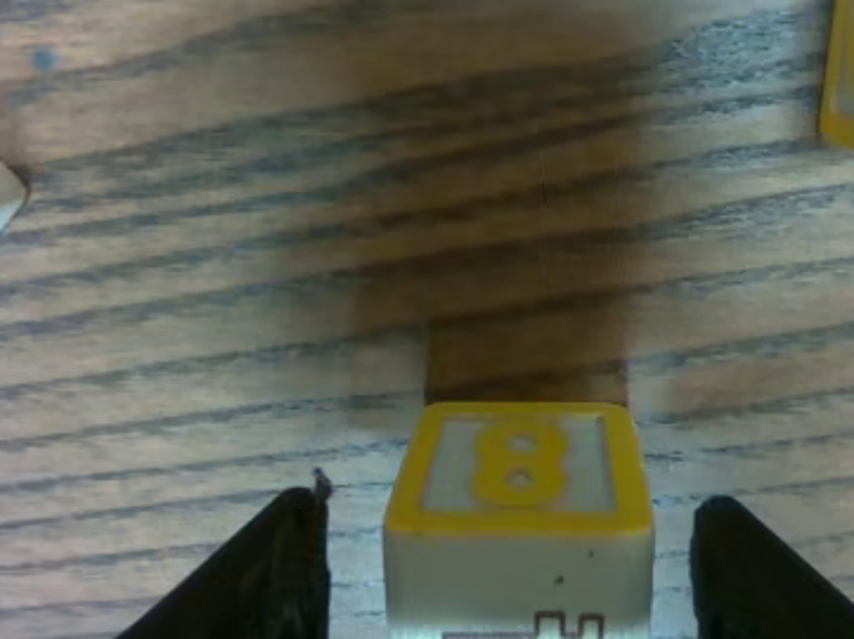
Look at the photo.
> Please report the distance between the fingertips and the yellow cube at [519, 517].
~1.2 cm
